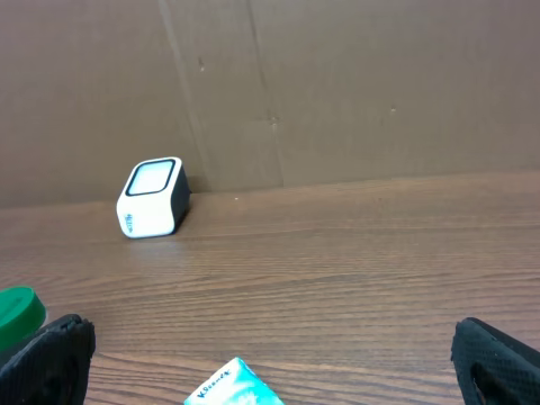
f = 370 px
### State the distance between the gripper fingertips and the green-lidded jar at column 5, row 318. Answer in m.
0.312

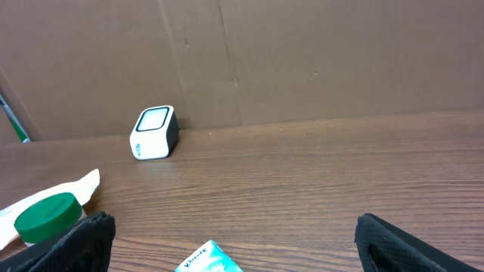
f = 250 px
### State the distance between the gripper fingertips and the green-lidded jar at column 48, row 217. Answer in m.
0.313

